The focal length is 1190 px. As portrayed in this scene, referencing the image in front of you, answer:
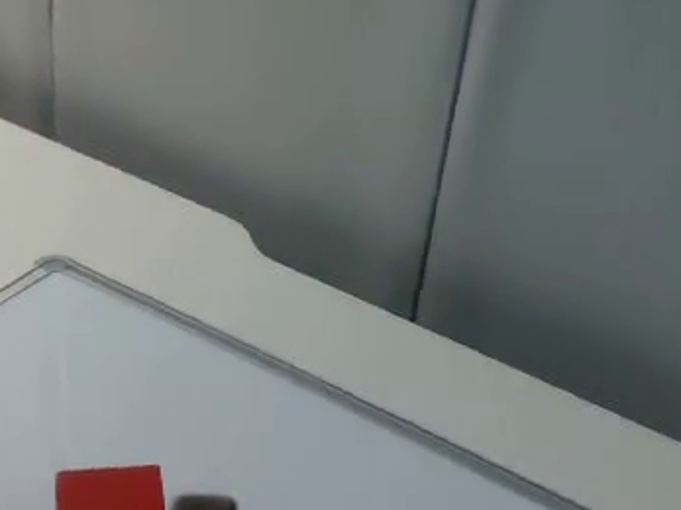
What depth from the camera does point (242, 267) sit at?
2.981 feet

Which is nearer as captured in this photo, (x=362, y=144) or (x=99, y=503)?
(x=99, y=503)

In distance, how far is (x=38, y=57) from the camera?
3.472 feet

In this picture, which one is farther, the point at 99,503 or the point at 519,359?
the point at 519,359

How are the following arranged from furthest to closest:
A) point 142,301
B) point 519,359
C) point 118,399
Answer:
point 519,359 → point 142,301 → point 118,399

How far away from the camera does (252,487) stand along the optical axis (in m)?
0.700

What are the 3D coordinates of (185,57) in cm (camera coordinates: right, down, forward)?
(-12.6, -16.0, 96.4)

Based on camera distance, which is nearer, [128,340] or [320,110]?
[128,340]

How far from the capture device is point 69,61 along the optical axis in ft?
3.411

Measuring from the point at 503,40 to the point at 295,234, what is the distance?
263mm

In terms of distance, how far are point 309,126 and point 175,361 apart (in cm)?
23.4

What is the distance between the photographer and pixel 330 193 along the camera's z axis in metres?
0.946

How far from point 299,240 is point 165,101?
0.537 feet

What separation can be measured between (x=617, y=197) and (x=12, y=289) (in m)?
0.419

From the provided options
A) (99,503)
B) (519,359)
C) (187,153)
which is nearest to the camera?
(99,503)

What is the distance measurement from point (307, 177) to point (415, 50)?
0.156 metres

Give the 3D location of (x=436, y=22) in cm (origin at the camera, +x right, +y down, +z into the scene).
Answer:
(6.5, -15.9, 82.5)

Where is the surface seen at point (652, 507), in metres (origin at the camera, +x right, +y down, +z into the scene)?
(0.190, 0.155, 0.751)

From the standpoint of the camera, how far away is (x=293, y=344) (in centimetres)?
83.5

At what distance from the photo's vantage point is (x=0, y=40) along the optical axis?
1.073 metres

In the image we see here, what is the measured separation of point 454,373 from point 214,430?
186mm

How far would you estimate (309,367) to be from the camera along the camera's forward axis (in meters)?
0.815

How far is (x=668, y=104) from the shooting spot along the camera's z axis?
767 millimetres
